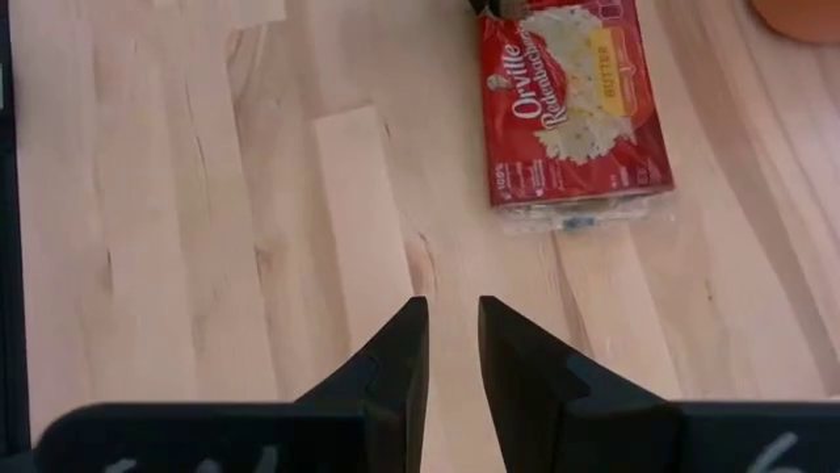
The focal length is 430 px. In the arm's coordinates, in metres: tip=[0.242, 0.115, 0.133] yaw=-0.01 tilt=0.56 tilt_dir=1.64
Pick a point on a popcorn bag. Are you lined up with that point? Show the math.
Popcorn bag: at (579, 166)
Where the gripper would land: (448, 319)
Gap right in the picture: about 0.077 m
Gap up in the picture: about 0.088 m
Picture right, in the arm's axes = (cos(yaw), sin(yaw)) = (cos(-0.01), sin(-0.01)) = (1.000, -0.010)
Picture up, in the arm's axes = (-sin(yaw), cos(yaw)) = (0.010, 1.000)
Move = gap right * picture right + gap up * picture up = 0.077 * (1.000, -0.010) + 0.088 * (0.010, 1.000) = (0.078, 0.087) m
Target = tip + move = (0.242, 0.115) + (0.078, 0.087) = (0.320, 0.202) m
Length of the move = sqrt(0.078^2 + 0.087^2) = 0.117 m
Lined up (within 0.02 m)? 0.117 >= 0.02, so no
